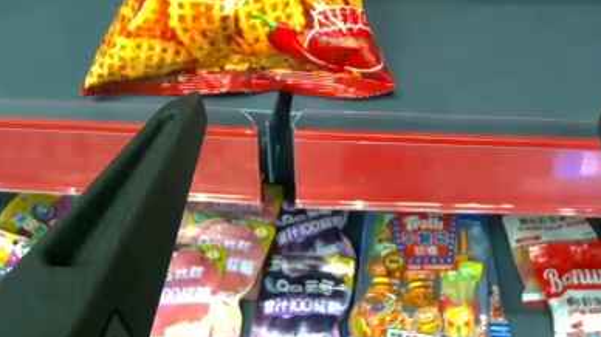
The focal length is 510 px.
What distance separates point (333,99) from the camera? Measure in centimeters. Roughly is fine.
25
Out of point (25,150) and point (219,23), which one is the farther away?
point (25,150)
How far is point (219,23) away from point (13,22)? Measure in centimeters. Roughly is fine.
17
depth of point (73,34)
Measure in centimeters. Roughly is fine.
32
